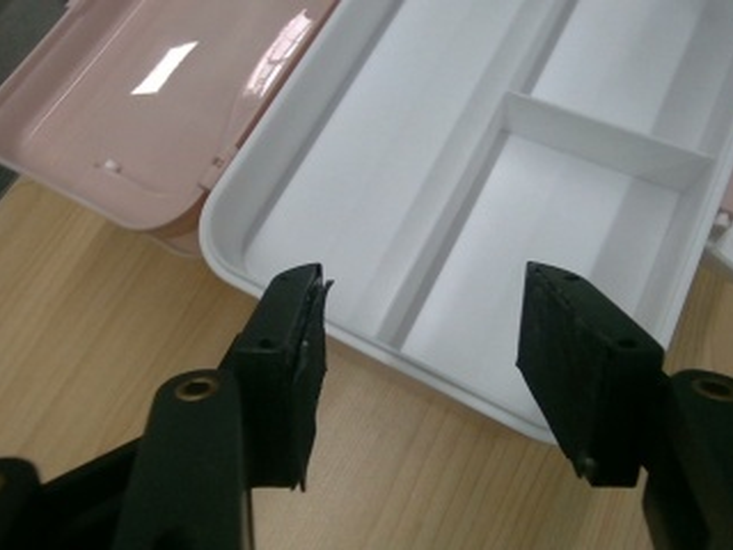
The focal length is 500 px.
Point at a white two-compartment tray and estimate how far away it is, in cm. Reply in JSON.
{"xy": [491, 134], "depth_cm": 21.0}
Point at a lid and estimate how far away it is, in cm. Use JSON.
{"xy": [120, 118], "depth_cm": 26.1}
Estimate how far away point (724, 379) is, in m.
0.067
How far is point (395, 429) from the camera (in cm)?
27.2
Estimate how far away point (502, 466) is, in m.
0.258
